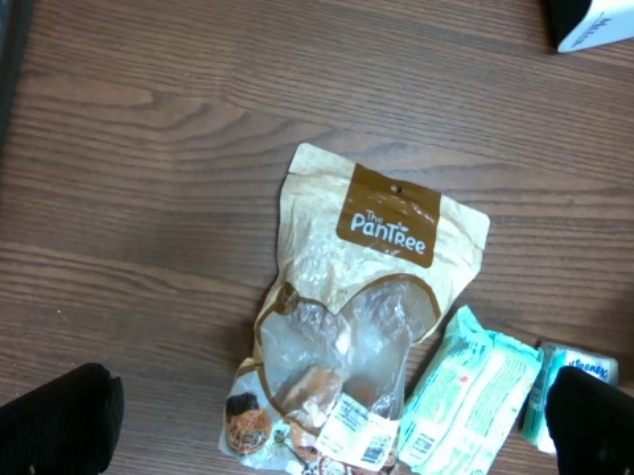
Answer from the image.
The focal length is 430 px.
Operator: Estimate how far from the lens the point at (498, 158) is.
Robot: The point at (498, 158) sits about 0.326m away.
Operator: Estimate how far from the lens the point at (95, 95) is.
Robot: The point at (95, 95) sits about 0.303m away.
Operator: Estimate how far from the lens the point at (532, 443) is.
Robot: The point at (532, 443) sits about 0.308m away.
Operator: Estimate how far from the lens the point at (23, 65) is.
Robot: The point at (23, 65) sits about 0.299m away.
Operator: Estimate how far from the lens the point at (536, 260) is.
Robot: The point at (536, 260) sits about 0.329m away.
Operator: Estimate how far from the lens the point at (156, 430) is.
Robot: The point at (156, 430) sits about 0.310m away.
